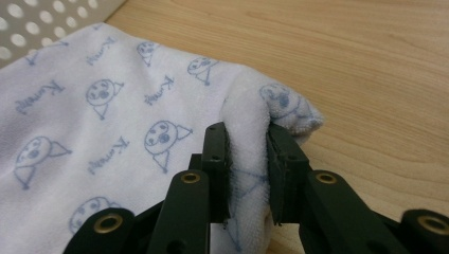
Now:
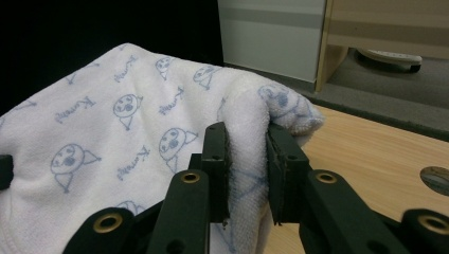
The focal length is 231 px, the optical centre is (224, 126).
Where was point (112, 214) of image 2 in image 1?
on the gripper
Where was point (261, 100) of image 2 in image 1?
moved
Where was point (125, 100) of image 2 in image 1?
moved
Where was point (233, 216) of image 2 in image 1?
moved
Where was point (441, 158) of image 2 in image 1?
out of view
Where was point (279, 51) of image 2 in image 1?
out of view
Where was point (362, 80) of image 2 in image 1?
out of view
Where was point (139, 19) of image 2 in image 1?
out of view
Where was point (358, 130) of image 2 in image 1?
out of view
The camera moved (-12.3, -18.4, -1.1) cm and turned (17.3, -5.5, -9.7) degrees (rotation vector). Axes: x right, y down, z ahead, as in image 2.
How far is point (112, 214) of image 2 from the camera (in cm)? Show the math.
In image 1: it moves with the camera, so can't triangulate
Depth by eye: about 5.8 cm
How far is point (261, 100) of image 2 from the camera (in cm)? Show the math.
In image 1: it moved, so can't triangulate
Depth by eye: about 8.8 cm
